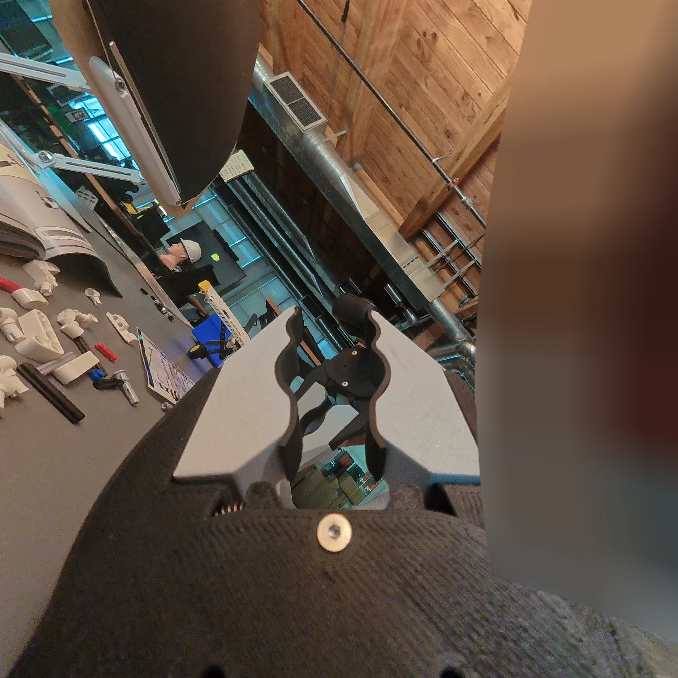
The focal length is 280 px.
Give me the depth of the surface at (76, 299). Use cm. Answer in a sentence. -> From where the picture was taken, the surface at (76, 299) is about 22.3 cm away.
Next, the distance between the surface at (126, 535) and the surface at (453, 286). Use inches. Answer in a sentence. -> The actual distance between the surface at (126, 535) and the surface at (453, 286) is close to 160.8 in.
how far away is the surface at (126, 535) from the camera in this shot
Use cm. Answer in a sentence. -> Seen from the camera, the surface at (126, 535) lies at a depth of 5.3 cm.
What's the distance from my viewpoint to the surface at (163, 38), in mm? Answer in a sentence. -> The surface at (163, 38) lies at roughly 326 mm from the camera.
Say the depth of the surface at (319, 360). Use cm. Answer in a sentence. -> Measured from the camera, the surface at (319, 360) is 205.2 cm away.
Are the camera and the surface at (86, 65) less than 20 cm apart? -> no
